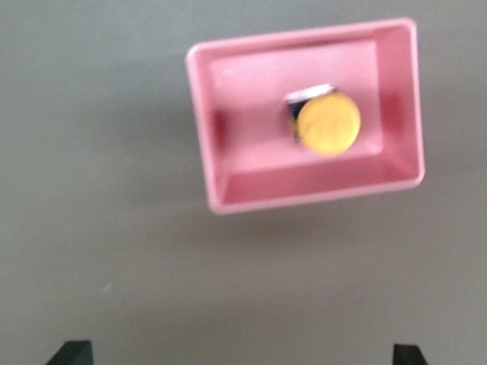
Is the width of the yellow button under 20 millimeters? Answer yes or no.
no
In this wrist photo, which way must the yellow button be shifted sideways to sit at the horizontal centre?
left
